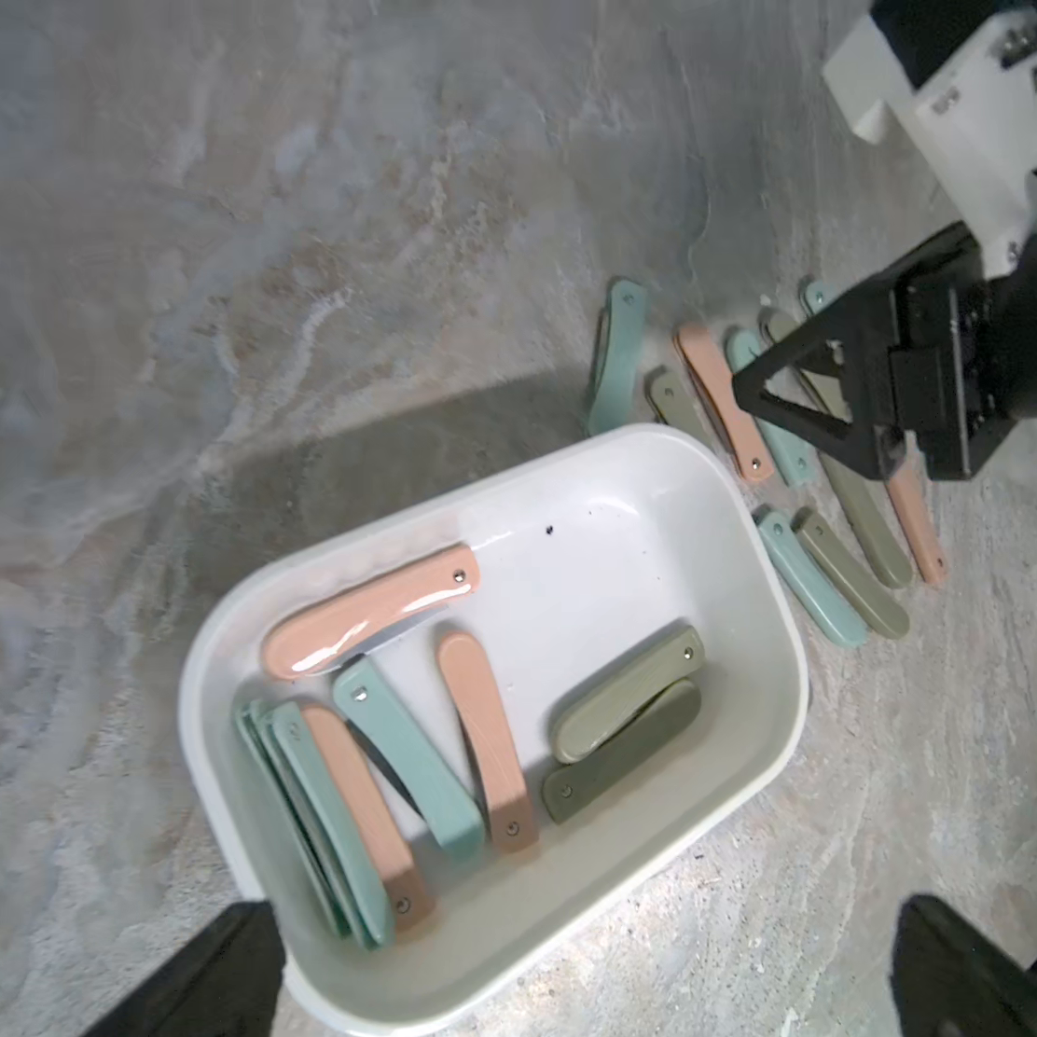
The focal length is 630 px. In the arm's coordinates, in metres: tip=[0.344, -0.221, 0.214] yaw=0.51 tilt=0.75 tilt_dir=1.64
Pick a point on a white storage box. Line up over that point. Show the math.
White storage box: pixel (650, 553)
Where the gripper would land: (409, 781)
Error right in the picture: about 0.125 m
Error up in the picture: about 0.107 m
Picture right, in the arm's axes = (cos(yaw), sin(yaw)) = (cos(0.51), sin(0.51)) = (0.873, 0.488)
Picture up, in the arm's axes = (-sin(yaw), cos(yaw)) = (-0.488, 0.873)
Move = error right * picture right + error up * picture up = 0.125 * (0.873, 0.488) + 0.107 * (-0.488, 0.873) = (0.057, 0.154) m
Goal = tip + move = (0.344, -0.221) + (0.057, 0.154) = (0.401, -0.067) m
Distance to move = sqrt(0.057^2 + 0.154^2) = 0.164 m
Already lined up (within 0.02 m)? 0.164 >= 0.02, so no
